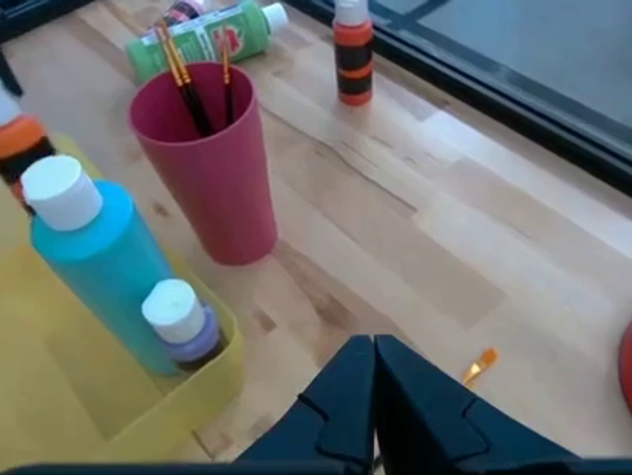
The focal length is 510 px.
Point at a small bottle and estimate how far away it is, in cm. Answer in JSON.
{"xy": [180, 317], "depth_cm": 24.4}
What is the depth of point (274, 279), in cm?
37.3
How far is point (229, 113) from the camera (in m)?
0.323
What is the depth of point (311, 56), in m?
0.524
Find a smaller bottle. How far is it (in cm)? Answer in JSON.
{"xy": [13, 136], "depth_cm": 26.8}
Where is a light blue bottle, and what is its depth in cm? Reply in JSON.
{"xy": [95, 245], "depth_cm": 22.3}
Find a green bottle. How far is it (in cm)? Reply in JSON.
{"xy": [241, 23], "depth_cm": 49.3}
